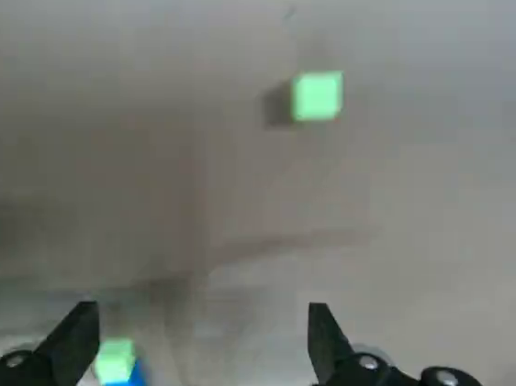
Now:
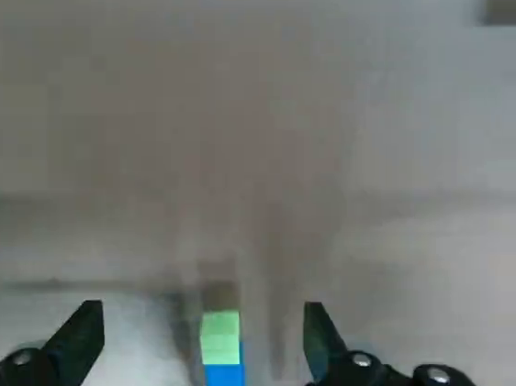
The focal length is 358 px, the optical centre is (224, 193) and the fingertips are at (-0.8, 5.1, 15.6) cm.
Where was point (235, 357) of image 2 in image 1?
[124, 376]
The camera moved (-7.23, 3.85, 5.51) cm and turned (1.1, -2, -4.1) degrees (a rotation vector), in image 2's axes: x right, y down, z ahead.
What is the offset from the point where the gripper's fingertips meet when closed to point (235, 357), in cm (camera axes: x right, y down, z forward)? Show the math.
Match in image 1: (124, 376)
Lens distortion: small
Corrected for the turn = (124, 376) rotated by (-1.1, 2, 4.1) degrees = (123, 376)
Disparity in x = 123 − 235 = -112 px
Pixels from centre = 123 − 224 = -101 px
Depth = (focal length × move right − pixels from centre × move ahead) ÷ disparity = (358 × (-7.23) − (-101) × 5.51) ÷ (-112) = (-2588.34 − (-556.51)) ÷ (-112) = -2031.83 ÷ (-112) = 18.1 cm
Right of the camera = (x − centre x) × depth ÷ focal length = (235 − 224) × 18.1 ÷ 358 = 0.6 cm
Down from the camera = (y − centre y) × depth ÷ focal length = (357 − 193) × 18.1 ÷ 358 = 8.3 cm
From the fingertips = (right, down, depth) − fingertips = (0.6, 8.3, 18.1) − (-0.8, 5.1, 15.6) = (1.4, 3.2, 2.5) cm
Is that point where the fingertips would close? no
